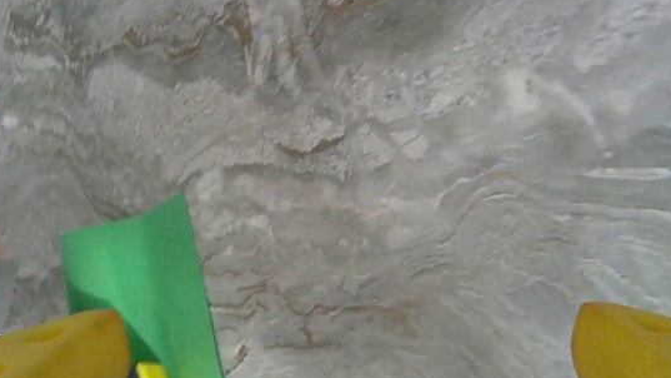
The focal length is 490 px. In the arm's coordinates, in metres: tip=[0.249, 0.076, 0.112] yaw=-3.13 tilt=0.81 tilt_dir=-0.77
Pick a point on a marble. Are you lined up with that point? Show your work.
Marble: pixel (434, 83)
Where the gripper would land if it went straight down: (516, 264)
Gap right in the picture ≈ -0.028 m
Gap up in the picture ≈ 0.068 m
Picture right, in the arm's axes = (cos(yaw), sin(yaw)) = (cos(-3.13), sin(-3.13)) = (-1.000, -0.012)
Picture up, in the arm's axes = (-sin(yaw), cos(yaw)) = (0.012, -1.000)
Move = gap right × picture right + gap up × picture up = -0.028 × (-1.000, -0.012) + 0.068 × (0.012, -1.000) = (0.029, -0.068) m
Goal = tip + move = (0.249, 0.076) + (0.029, -0.068) = (0.278, 0.008) m
Distance to move = √(0.029² + (-0.068)²) = 0.074 m
Lined up (within 0.02 m)? 0.074 ≥ 0.02, so no
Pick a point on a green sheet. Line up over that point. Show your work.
Green sheet: pixel (136, 267)
Where the gripper would land if it went straight down: (516, 264)
Gap right in the picture ≈ -0.231 m
Gap up in the picture ≈ -0.017 m
Picture right, in the arm's axes = (cos(yaw), sin(yaw)) = (cos(-3.13), sin(-3.13)) = (-1.000, -0.012)
Picture up, in the arm's axes = (-sin(yaw), cos(yaw)) = (0.012, -1.000)
Move = gap right × picture right + gap up × picture up = -0.231 × (-1.000, -0.012) + (-0.017) × (0.012, -1.000) = (0.231, 0.020) m
Goal = tip + move = (0.249, 0.076) + (0.231, 0.020) = (0.480, 0.096) m
Distance to move = √(0.231² + 0.020²) = 0.232 m
Already lined up (within 0.02 m)? 0.232 ≥ 0.02, so no
